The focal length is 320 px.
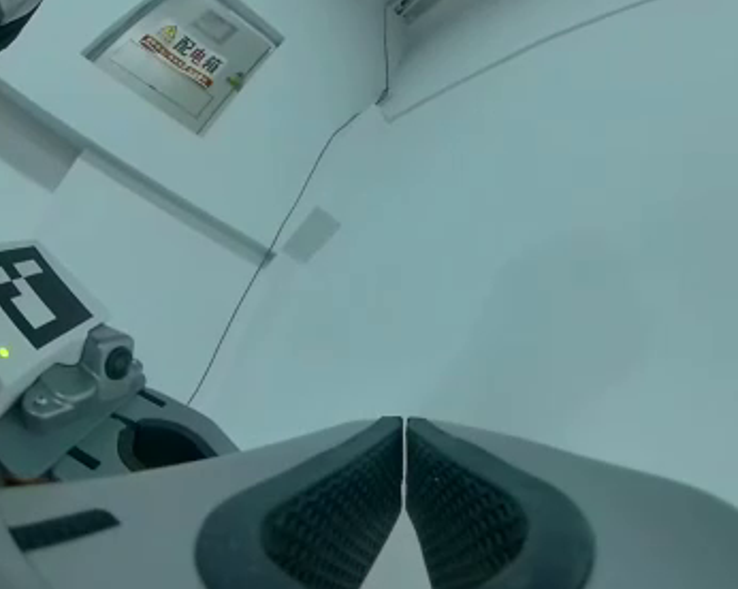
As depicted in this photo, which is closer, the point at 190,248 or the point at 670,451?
the point at 670,451

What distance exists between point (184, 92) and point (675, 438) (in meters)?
1.336

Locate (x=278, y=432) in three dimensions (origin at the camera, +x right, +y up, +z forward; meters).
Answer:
(-0.225, -0.339, 0.771)

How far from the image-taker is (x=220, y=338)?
0.926m

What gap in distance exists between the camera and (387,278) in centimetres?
71.0

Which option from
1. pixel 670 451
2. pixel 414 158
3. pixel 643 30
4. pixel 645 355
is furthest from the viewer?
pixel 414 158

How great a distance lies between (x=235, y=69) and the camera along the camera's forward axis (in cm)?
92.1

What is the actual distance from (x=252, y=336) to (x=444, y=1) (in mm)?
1728

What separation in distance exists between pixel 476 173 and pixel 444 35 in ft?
3.145

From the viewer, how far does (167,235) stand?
847 millimetres

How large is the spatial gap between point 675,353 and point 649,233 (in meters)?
0.164

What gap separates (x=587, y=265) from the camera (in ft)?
1.269

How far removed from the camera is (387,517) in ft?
0.324

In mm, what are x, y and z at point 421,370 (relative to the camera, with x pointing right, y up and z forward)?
(87, -129, 539)

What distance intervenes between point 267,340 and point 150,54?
992 millimetres

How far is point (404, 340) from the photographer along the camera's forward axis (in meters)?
0.597

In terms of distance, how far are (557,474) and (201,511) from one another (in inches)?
3.07

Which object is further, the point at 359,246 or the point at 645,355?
the point at 359,246

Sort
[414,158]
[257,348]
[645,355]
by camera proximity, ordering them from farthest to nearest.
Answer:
[257,348]
[414,158]
[645,355]

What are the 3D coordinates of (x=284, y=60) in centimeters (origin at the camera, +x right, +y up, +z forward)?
(-33.5, 85.2, 100.4)

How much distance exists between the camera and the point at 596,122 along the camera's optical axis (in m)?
0.442

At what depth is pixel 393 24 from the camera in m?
1.300

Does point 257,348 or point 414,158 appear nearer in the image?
point 414,158
